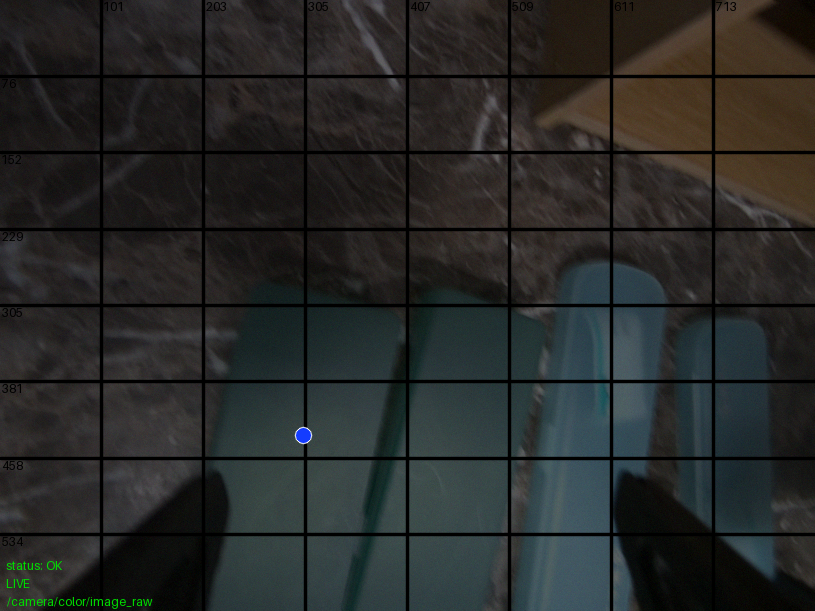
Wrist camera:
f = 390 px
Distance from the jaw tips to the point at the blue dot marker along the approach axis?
5.8 cm

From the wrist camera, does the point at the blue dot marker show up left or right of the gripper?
left

